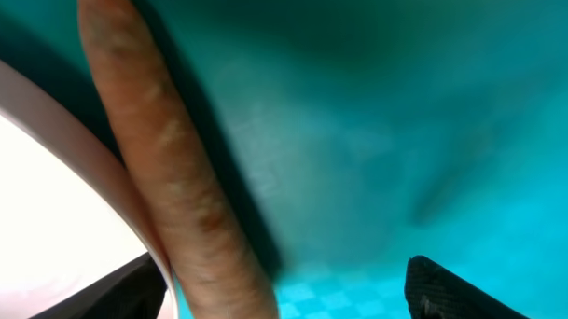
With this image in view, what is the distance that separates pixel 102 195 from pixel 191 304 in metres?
0.04

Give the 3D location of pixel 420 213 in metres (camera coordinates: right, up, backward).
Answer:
(0.047, -0.018, -0.103)

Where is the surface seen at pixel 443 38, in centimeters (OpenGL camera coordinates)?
(3.7, 2.8, -7.0)

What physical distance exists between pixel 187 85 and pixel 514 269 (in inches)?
5.53

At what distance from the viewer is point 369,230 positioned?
10.9cm

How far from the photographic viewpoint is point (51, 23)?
70mm

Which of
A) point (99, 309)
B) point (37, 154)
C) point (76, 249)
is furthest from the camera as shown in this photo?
point (76, 249)

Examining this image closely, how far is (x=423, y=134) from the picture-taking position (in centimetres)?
8.5

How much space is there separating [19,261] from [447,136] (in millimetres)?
156

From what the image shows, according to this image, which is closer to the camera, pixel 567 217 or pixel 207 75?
pixel 207 75

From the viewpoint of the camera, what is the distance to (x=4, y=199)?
9.6cm

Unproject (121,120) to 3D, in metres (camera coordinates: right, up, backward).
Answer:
(-0.038, 0.009, -0.070)

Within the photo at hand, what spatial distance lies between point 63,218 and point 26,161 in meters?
0.02

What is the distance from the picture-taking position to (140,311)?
8.2 cm

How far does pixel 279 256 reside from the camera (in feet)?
0.39

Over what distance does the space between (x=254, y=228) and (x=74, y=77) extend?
2.77 inches

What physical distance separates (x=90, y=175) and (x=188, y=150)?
0.078ft

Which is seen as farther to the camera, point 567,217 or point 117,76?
point 567,217

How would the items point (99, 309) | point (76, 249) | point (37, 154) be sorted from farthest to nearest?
point (76, 249), point (37, 154), point (99, 309)

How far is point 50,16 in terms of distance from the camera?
6.9 centimetres

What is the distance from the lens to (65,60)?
7.5 cm

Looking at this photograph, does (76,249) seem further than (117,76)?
Yes

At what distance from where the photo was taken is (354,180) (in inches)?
3.75
